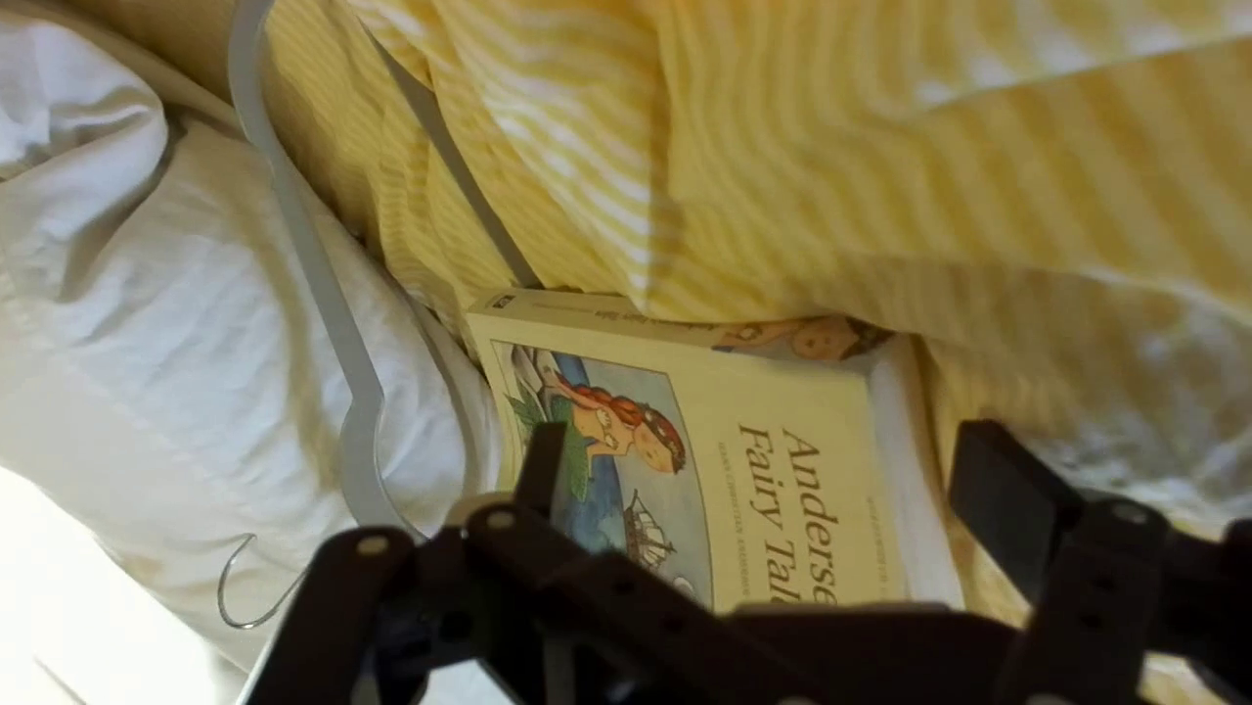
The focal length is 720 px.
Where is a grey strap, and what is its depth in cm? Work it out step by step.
Position in the image: (424, 104)
Edge pixels: (402, 66), (534, 287)
Apparent size = sqrt((534 - 402)^2 + (287 - 66)^2) = 257 px
Physical size: about 9.6 cm
Depth = focal length * physical size / apparent size = 720 * 9.6 / 257 = 26.9 cm
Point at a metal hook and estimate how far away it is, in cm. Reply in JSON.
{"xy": [249, 537], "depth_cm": 36.3}
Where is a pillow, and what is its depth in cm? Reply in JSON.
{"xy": [176, 398], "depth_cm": 30.8}
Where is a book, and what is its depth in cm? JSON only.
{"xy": [749, 476], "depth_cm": 21.6}
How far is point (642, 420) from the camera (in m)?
0.247
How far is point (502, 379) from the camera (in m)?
0.314
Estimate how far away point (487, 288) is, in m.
0.340
